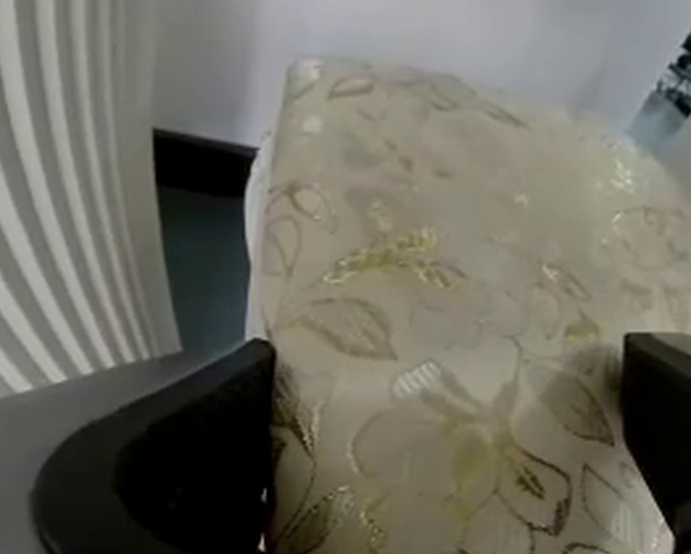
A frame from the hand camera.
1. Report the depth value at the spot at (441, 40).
45 cm
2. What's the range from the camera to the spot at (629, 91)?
51 cm
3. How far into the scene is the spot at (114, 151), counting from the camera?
16 cm
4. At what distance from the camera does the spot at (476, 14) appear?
42 cm
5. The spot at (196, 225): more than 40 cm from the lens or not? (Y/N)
Y
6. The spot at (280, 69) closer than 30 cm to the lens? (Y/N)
N
